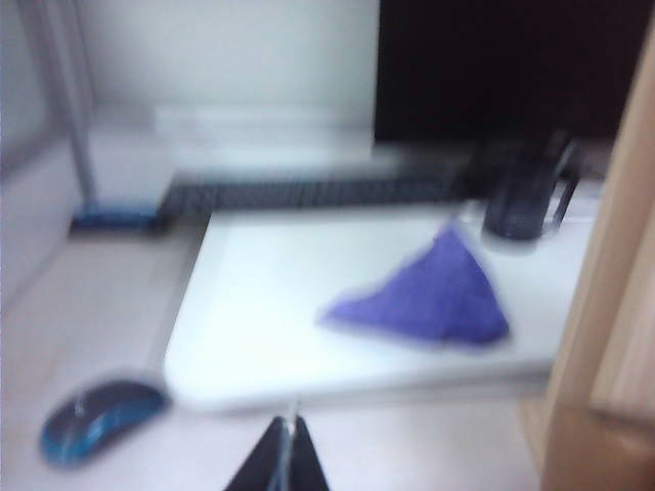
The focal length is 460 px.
Input: Which is the closer of the two, the surface at (423, 411) or the surface at (257, 289)?
Output: The surface at (423, 411)
Input: Can you tell how far the surface at (484, 343) is from the camera?
Output: 0.413 m
Input: Checking: how far is the surface at (69, 118) from my camera right now?
Output: 0.709 m
Input: What's the range from the camera to the surface at (292, 47)?
Output: 0.726 m
Input: Tell me the distance from the viewpoint to the surface at (564, 452).
Output: 0.262 m
